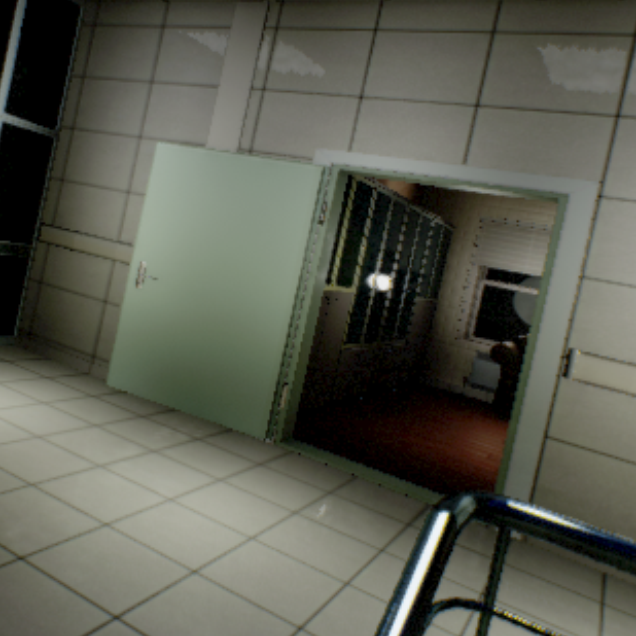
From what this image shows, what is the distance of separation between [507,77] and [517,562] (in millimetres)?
2909

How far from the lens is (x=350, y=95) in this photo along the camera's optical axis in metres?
4.70

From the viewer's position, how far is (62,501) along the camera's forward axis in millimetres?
3142

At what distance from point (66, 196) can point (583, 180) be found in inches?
167

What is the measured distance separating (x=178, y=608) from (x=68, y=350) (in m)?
3.69

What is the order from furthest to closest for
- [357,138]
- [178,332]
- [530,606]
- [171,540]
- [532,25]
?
[178,332] → [357,138] → [532,25] → [530,606] → [171,540]

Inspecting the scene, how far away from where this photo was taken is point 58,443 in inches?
152

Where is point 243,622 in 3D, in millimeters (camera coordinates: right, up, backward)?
(-294, -1133, -2583)

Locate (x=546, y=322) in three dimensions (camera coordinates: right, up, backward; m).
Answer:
(1.36, 0.00, -4.21)

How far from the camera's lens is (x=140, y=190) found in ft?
17.8

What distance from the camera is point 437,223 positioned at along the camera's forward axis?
843 cm

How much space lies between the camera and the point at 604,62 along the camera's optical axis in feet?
13.4

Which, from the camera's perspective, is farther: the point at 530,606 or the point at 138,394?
the point at 138,394

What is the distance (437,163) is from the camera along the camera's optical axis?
445cm

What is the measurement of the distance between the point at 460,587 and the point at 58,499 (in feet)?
6.47

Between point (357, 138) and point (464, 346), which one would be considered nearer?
point (357, 138)

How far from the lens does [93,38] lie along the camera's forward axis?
223 inches

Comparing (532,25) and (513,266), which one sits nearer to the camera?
(532,25)

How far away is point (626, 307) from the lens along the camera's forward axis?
4.07m

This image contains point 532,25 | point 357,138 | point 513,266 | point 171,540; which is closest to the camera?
point 171,540

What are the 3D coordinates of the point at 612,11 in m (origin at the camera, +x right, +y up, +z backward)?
(1.76, 1.87, -4.06)

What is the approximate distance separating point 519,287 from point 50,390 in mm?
6482

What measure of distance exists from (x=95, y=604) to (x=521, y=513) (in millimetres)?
1681
